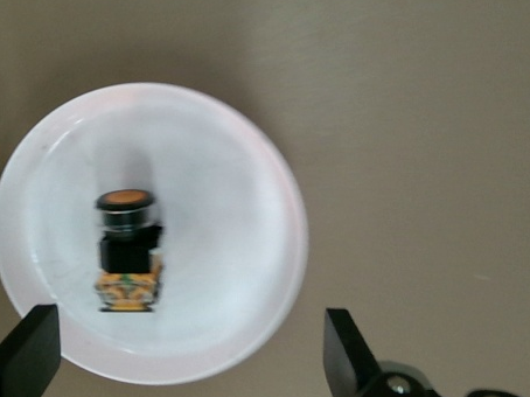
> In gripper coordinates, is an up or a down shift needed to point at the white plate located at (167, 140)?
Up.
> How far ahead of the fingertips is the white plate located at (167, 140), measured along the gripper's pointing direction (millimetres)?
113 mm.
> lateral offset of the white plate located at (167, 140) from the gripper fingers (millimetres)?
Left 23 mm.
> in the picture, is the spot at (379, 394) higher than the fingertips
No.
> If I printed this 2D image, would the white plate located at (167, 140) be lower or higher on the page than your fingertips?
Higher.
